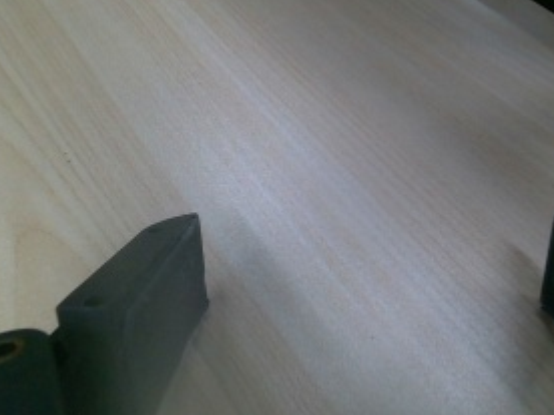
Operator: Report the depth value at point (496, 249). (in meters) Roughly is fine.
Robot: about 0.10 m
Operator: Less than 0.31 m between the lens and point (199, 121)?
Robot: yes
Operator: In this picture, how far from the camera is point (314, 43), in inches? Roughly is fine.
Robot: about 6 in
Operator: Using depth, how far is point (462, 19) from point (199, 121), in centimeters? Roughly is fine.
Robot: about 10 cm
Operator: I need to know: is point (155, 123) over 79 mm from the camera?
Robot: yes
